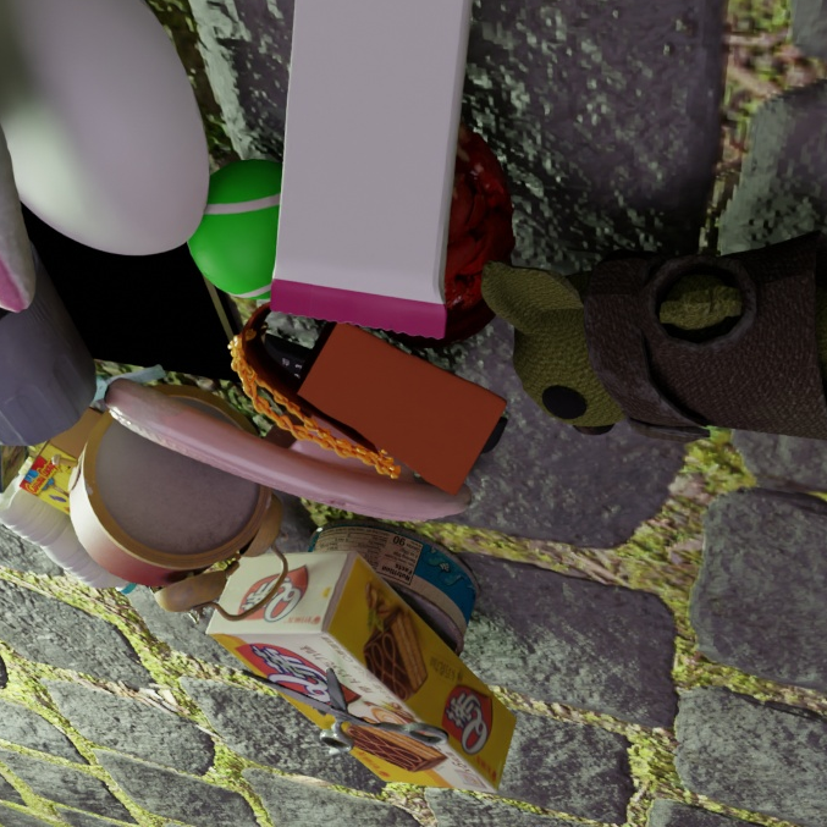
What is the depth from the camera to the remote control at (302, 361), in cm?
64.0
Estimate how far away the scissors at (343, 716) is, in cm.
75.7
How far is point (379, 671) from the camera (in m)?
0.76
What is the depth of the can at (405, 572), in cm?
80.5
